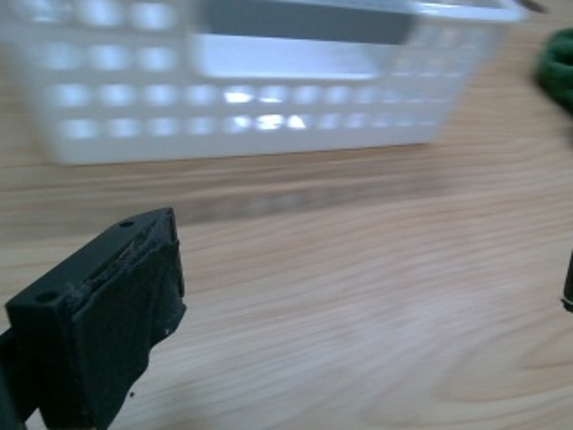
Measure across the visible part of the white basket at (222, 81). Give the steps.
True span ~ 19.1 cm
Opposite edges: (20, 82), (464, 82)
Span in pixels = 464 - 20 = 444 px
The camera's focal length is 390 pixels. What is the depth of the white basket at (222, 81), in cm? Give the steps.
Depth = focal length * true span / span in pixels = 390 * 19.1 / 444 = 16.8 cm
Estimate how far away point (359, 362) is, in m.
0.14
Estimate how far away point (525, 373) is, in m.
0.15
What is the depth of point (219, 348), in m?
0.13
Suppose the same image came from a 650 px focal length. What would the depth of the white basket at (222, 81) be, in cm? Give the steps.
Depth = focal length * true span / span in pixels = 650 * 19.1 / 444 = 28.0 cm
